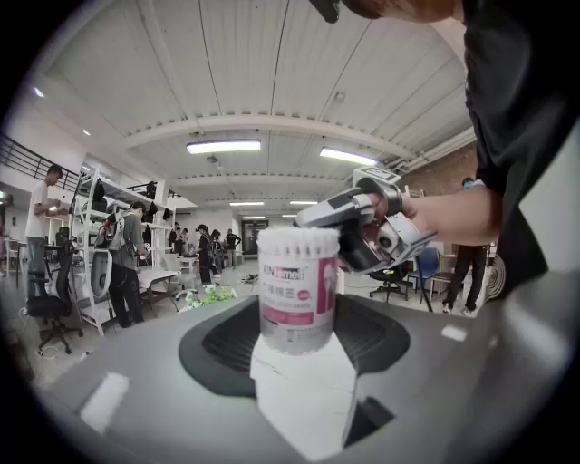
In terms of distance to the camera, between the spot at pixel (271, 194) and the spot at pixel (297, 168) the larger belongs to the spot at pixel (271, 194).
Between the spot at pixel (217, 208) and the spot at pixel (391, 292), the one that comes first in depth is the spot at pixel (391, 292).
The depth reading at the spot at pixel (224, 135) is one hundred ninety-two centimetres.
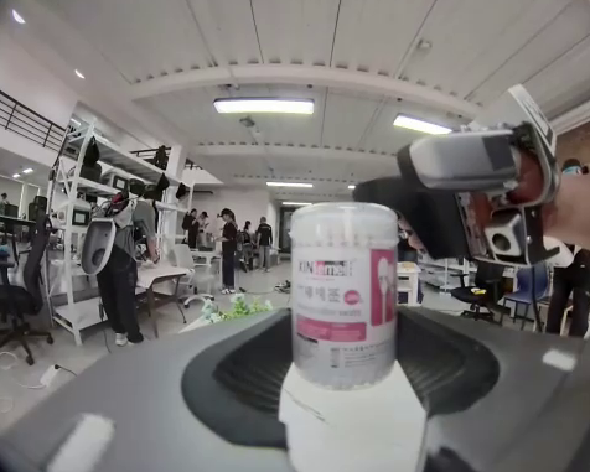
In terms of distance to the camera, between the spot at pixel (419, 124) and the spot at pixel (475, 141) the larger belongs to the spot at pixel (419, 124).
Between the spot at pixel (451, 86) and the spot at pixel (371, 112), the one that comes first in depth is the spot at pixel (451, 86).
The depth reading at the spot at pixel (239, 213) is five hundred ninety-nine centimetres.
